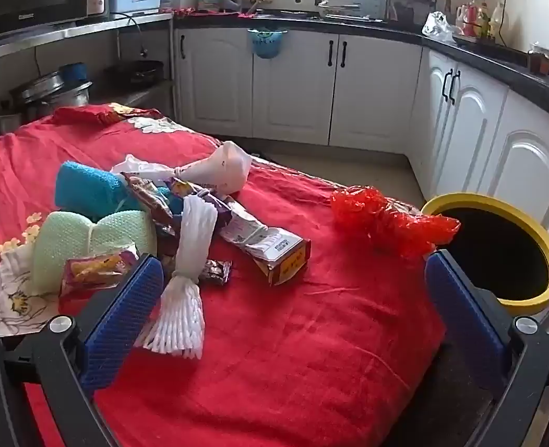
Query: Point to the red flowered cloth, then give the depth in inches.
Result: (290, 335), 10 inches
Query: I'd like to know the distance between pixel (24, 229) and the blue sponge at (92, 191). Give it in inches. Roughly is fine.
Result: Around 5 inches, point to point.
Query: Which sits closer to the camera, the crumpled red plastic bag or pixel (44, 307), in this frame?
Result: Pixel (44, 307) is closer to the camera.
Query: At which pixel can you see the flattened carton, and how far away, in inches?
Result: (274, 251), 11 inches
